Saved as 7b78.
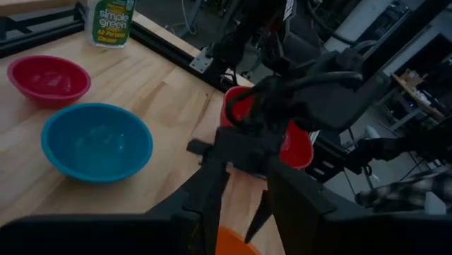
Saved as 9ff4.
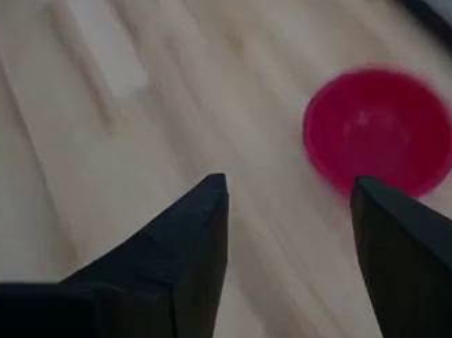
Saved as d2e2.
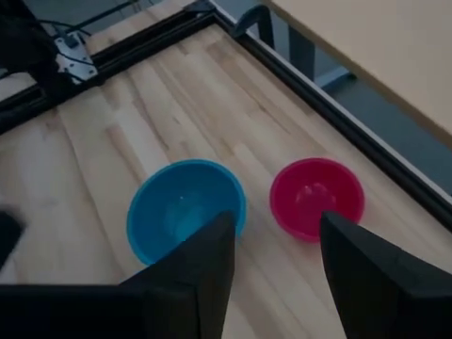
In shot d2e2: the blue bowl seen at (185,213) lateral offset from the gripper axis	100 millimeters left
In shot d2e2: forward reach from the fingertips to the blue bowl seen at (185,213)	296 millimeters
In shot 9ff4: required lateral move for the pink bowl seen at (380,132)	right
